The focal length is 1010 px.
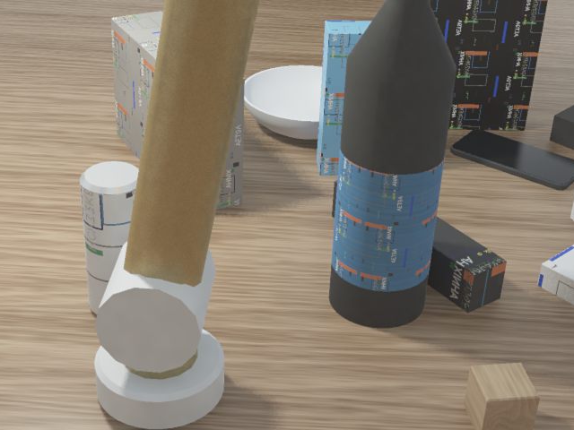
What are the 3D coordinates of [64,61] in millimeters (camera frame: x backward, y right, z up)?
(-1378, -303, 209)

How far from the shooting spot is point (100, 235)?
0.840 m

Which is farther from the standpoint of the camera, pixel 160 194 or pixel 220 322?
pixel 220 322

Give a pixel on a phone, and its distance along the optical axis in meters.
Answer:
(518, 159), 1.166 meters

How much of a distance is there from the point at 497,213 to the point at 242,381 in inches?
15.12

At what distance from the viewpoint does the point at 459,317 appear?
2.995ft

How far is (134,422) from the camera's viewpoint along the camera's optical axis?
2.520 ft

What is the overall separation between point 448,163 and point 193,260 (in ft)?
1.704

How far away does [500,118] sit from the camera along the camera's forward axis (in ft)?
4.066

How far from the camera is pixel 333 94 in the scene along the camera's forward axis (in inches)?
42.48

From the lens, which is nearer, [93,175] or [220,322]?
[93,175]

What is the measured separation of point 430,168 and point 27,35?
827 millimetres

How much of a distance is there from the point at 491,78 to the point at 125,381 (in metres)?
0.644

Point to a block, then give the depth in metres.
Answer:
(500, 398), 0.758 metres

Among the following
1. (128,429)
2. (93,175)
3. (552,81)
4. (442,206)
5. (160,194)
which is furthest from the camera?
(552,81)

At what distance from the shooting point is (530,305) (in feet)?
3.060

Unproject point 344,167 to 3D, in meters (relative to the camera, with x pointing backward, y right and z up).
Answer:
(-0.841, 0.048, 0.040)

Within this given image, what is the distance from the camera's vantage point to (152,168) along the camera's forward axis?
26.93 inches

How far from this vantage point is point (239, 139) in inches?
40.46
